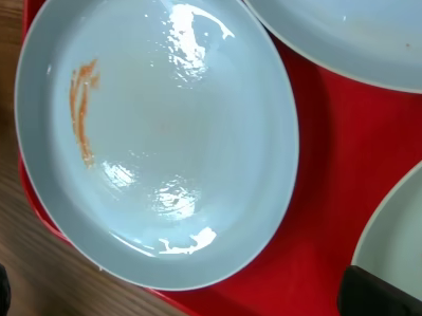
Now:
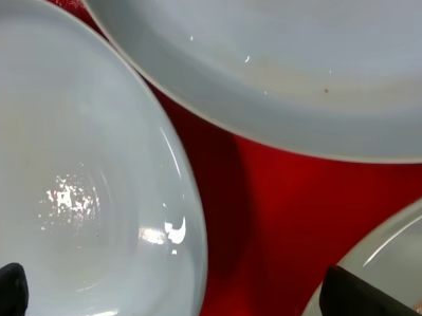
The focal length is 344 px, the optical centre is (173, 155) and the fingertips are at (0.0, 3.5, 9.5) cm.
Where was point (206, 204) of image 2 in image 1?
[301, 142]
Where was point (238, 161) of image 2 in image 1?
[322, 89]
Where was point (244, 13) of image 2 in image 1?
out of view
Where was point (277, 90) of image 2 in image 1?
[366, 42]
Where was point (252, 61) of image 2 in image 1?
[348, 20]
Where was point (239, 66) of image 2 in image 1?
[337, 23]
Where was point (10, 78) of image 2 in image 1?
[138, 32]
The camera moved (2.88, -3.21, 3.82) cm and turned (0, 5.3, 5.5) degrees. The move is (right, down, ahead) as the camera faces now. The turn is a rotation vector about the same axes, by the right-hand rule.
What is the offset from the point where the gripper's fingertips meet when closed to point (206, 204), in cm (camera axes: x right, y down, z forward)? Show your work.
In image 1: (301, 142)
Lens distortion: small
With the camera's turn undone = (301, 142) rotated by (0, -5.3, -5.5) degrees = (264, 132)
Parallax in y = 132 − 204 = -72 px
Pixels from centre = 132 − 155 = -23 px
Depth = (focal length × move down − pixels from centre × move ahead) ÷ parallax = (344 × (-3.21) − (-23) × 3.82) ÷ (-72) = (-1104.24 − (-87.86)) ÷ (-72) = -1016.38 ÷ (-72) = 14.1 cm
Right of the camera = (x − centre x) × depth ÷ focal length = (206 − 173) × 14.1 ÷ 344 = 1.4 cm
Down from the camera = (y − centre y) × depth ÷ focal length = (204 − 155) × 14.1 ÷ 344 = 2.0 cm
Offset = (right, down, depth) − fingertips = (1.4, 2.0, 14.1) − (0.0, 3.5, 9.5) = (1.4, -1.5, 4.6) cm
Would the fingertips close on that exact spot? no
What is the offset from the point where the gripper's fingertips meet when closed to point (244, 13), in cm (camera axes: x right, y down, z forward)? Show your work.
In image 1: out of view, so can't triangulate
Depth ≈ 10.6 cm
Right of the camera = (x − centre x) × depth ÷ focal length = (244 − 173) × 10.6 ÷ 344 = 2.2 cm
Down from the camera = (y − centre y) × depth ÷ focal length = (13 − 155) × 10.6 ÷ 344 = -4.4 cm
Offset = (right, down, depth) − fingertips = (2.2, -4.4, 10.6) − (0.0, 3.5, 9.5) = (2.2, -7.9, 1.1) cm
Would the fingertips close on that exact spot? no
